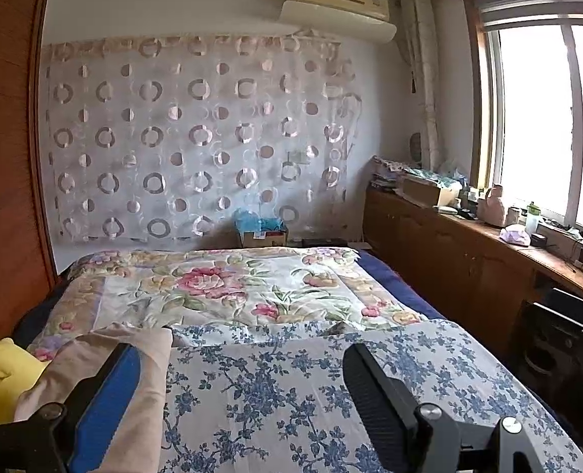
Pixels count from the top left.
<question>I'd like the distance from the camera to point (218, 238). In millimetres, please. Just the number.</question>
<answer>2188</answer>
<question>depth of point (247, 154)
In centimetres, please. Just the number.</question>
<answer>209.5</answer>
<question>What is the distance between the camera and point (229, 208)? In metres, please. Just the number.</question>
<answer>2.164</answer>
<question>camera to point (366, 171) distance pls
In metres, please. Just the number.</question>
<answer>2.412</answer>
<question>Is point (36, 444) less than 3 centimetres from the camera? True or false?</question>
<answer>false</answer>
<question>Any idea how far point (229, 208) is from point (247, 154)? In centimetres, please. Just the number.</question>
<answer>40.1</answer>
